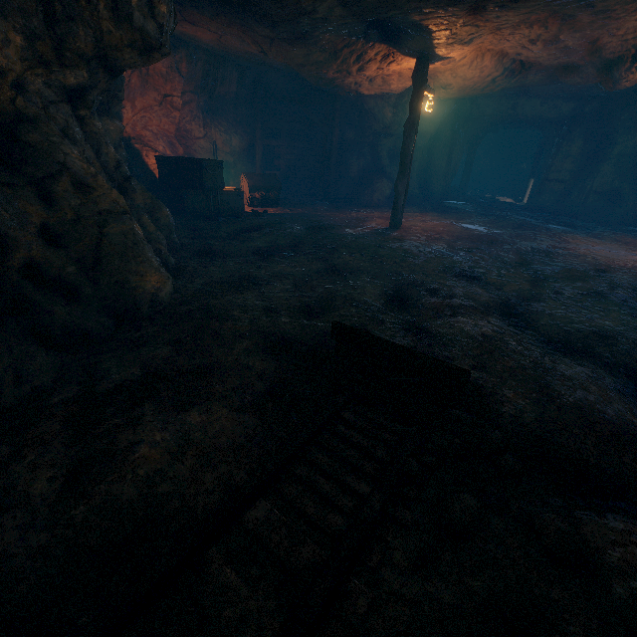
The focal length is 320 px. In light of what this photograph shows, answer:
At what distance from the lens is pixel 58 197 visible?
4.06 metres

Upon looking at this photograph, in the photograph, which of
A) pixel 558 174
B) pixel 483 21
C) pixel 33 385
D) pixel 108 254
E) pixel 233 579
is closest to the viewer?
pixel 233 579

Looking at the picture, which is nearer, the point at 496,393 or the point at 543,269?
the point at 496,393

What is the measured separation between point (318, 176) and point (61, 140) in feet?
41.2

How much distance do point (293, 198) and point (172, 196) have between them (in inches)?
232

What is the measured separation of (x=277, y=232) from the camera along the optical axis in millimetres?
9000

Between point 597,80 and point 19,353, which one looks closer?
point 19,353

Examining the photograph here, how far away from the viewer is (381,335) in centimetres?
407

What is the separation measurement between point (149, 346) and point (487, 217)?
14.5 meters

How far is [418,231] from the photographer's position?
10.8 meters

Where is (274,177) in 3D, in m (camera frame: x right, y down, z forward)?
(-1.86, -5.91, 13.37)

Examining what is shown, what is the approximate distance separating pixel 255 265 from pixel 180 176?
20.3ft

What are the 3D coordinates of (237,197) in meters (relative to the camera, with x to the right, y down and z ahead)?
(-2.83, -4.22, 11.11)

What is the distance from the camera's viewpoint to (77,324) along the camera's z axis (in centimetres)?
361

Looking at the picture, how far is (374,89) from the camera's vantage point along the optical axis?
12.1 metres

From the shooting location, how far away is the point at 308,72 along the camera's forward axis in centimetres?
1002

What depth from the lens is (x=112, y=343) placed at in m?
3.73

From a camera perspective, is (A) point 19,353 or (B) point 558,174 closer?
(A) point 19,353

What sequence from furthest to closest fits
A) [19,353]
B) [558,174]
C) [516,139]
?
1. [516,139]
2. [558,174]
3. [19,353]

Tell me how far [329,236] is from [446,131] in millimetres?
13755

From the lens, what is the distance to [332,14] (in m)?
6.14

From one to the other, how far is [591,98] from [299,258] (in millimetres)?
16777

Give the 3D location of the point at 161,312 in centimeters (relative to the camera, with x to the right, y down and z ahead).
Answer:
(-219, -9, 446)
